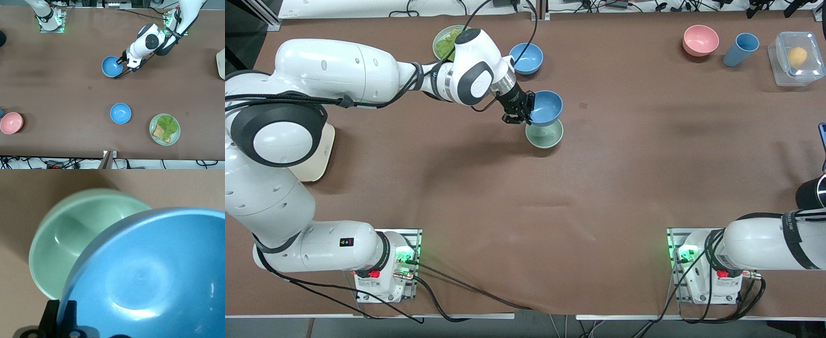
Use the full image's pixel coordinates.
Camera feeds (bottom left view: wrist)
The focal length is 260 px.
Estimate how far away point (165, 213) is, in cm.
12.4
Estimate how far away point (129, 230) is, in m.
0.12
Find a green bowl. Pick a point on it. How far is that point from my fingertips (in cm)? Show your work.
Where the fingertips would meet: at (61, 315), depth ≈ 16.4 cm
Green bowl: at (72, 242), depth ≈ 28.1 cm
Ahead = object depth - fingertip depth = 28.1 - 16.4 = 11.7 cm
Right of the fingertips ≈ 0.5 cm
Down from the fingertips ≈ -3.5 cm
Distance = sqrt(ahead^2 + right^2 + down^2) = sqrt(11.7^2 + 0.5^2 + (-3.5)^2) = 12.2 cm
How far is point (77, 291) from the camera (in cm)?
17.0
